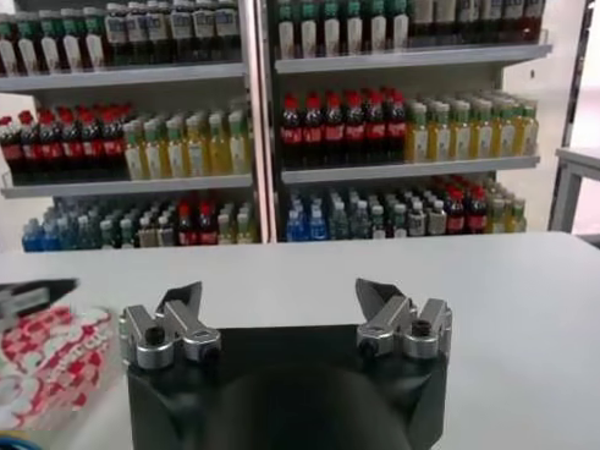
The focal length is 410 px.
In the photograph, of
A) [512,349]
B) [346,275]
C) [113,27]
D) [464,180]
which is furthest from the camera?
[464,180]

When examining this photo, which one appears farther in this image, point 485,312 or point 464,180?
point 464,180

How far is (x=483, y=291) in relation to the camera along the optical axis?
1.520 feet

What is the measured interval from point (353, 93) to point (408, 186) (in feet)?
1.450

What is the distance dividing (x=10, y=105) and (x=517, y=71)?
7.620 ft

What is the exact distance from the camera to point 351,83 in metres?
1.570

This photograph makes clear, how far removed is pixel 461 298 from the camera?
0.451 metres

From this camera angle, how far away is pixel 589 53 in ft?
6.067

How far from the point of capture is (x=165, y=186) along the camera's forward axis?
4.495 feet

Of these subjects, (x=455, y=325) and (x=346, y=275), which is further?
(x=346, y=275)

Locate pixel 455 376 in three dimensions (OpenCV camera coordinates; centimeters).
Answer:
(13.0, 12.7, 34.0)

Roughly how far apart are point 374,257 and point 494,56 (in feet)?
3.521

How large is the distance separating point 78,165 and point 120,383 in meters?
1.262

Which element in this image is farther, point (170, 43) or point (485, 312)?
point (170, 43)

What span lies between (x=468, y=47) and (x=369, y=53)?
1.031 ft

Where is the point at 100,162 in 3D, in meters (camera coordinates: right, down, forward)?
(-0.691, -0.217, 1.383)

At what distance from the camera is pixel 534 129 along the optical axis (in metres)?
1.367

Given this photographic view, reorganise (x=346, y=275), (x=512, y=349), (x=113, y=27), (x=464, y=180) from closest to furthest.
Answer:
(x=512, y=349), (x=346, y=275), (x=113, y=27), (x=464, y=180)

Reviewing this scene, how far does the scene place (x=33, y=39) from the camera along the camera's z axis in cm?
128.2

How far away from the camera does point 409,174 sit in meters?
1.384

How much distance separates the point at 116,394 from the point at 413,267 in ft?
1.206

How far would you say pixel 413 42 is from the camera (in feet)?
4.339

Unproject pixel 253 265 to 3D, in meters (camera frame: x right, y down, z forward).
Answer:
(-0.063, 0.056, 0.547)
